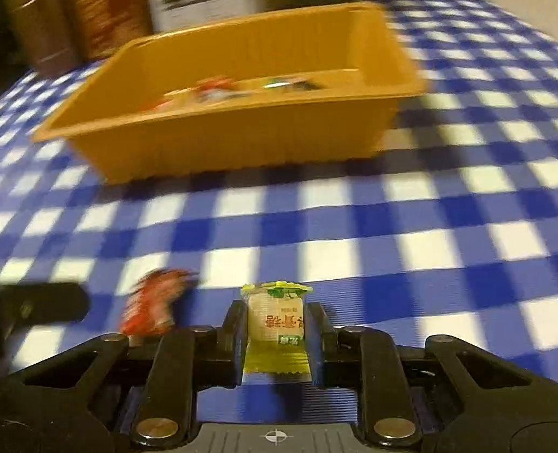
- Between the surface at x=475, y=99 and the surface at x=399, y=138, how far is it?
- My estimate is 102 millimetres.
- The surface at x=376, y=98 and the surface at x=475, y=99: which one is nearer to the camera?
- Closer: the surface at x=376, y=98
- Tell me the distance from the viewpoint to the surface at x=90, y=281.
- About 235 millimetres.
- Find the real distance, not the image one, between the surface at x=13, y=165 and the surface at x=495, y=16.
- Roughly 682 millimetres.
